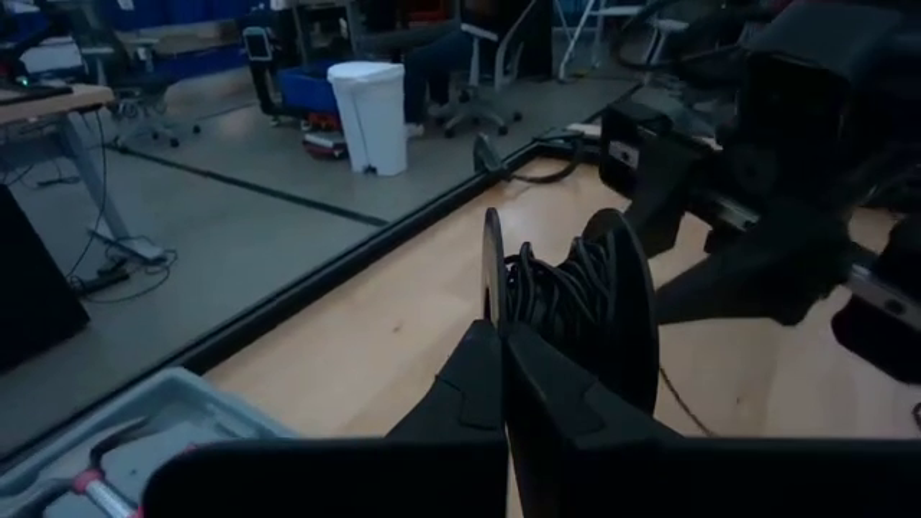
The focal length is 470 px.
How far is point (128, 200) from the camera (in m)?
2.885
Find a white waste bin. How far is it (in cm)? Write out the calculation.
Pixel: (366, 81)
Opposite edges: (341, 119), (403, 117)
Span in the image = √((403 − 341)² + (119 − 117)²) = 62 px
Actual span ≈ 37.5 cm
Depth = focal length × actual span / span in the image = 470 × 37.5 / 62 = 284.3 cm
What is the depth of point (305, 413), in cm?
30.8
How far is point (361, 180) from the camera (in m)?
2.904
